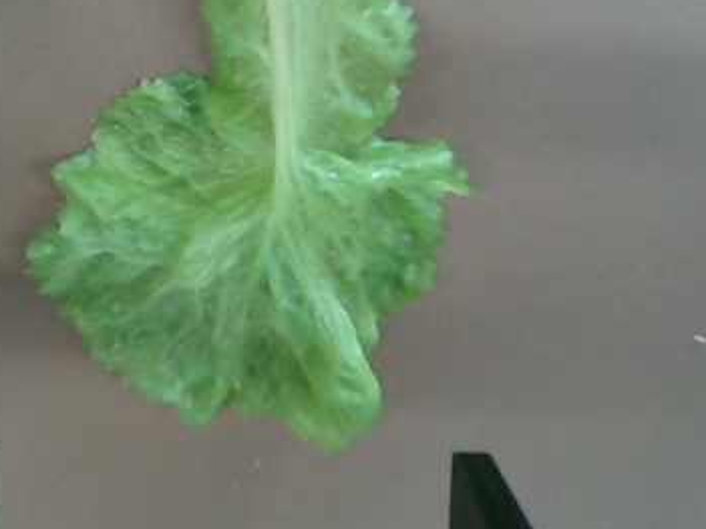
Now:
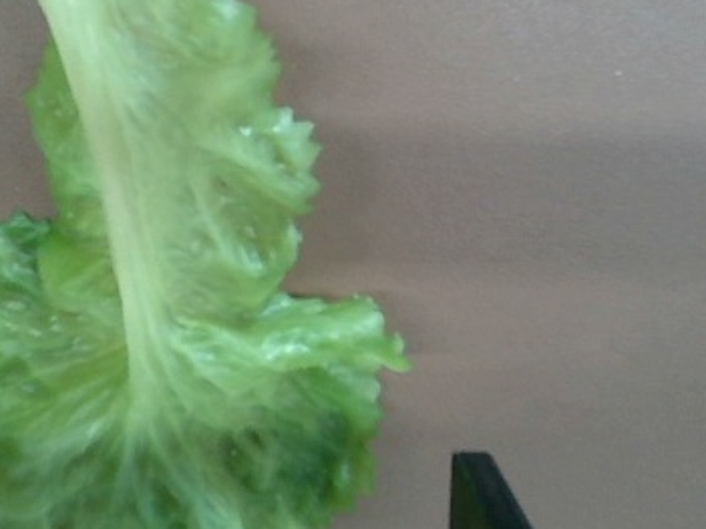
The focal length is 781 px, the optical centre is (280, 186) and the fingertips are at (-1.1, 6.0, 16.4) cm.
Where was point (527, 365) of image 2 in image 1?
[553, 199]
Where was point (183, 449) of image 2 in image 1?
[302, 244]
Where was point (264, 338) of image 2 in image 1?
[368, 165]
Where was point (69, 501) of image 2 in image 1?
[217, 280]
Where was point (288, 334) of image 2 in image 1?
[385, 163]
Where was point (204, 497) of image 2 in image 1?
[315, 280]
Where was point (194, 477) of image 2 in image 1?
[309, 265]
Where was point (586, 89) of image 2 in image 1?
out of view
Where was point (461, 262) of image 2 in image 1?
[509, 118]
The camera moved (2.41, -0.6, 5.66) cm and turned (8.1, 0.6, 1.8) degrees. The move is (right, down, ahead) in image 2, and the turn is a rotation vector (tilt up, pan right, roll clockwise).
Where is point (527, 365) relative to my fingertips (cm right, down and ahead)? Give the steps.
Match in image 1: (553, 199)
Lens distortion: small
With the camera's turn undone = (553, 199) rotated by (-8.1, -0.6, -1.8) degrees = (549, 302)
Disparity in y = 302 - 365 = -63 px
Pixels from centre = 302 - 186 = 116 px
Depth = (focal length × move down - pixels from centre × move ahead) / disparity = (781 × (-0.6) - 116 × 5.66) / (-63) = (-468.6 - 656.56) / (-63) = -1125.16 / (-63) = 17.9 cm
Right of the camera = (x - centre x) × depth / focal length = (527 - 280) × 17.9 / 781 = 5.7 cm
Down from the camera = (y - centre y) × depth / focal length = (365 - 186) × 17.9 / 781 = 4.1 cm
Offset = (right, down, depth) - fingertips = (5.7, 4.1, 17.9) - (-1.1, 6.0, 16.4) = (6.8, -1.9, 1.5) cm
Between the fingers? no
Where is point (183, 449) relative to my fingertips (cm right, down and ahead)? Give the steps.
Match in image 1: (302, 244)
Lens distortion: small
With the camera's turn undone = (302, 244) rotated by (-8.1, -0.6, -1.8) degrees = (298, 356)
Disparity in x = 298 - 183 = 115 px
Pixels from centre = 298 - 280 = 18 px
Depth = (focal length × move right - pixels from centre × move ahead) / disparity = (781 × 2.41 - 18 × 5.66) / 115 = (1882.21 - 101.88) / 115 = 1780.33 / 115 = 15.5 cm
Right of the camera = (x - centre x) × depth / focal length = (183 - 280) × 15.5 / 781 = -1.9 cm
Down from the camera = (y - centre y) × depth / focal length = (449 - 186) × 15.5 / 781 = 5.2 cm
Offset = (right, down, depth) - fingertips = (-1.9, 5.2, 15.5) - (-1.1, 6.0, 16.4) = (-0.8, -0.8, -0.9) cm
Between the fingers? yes
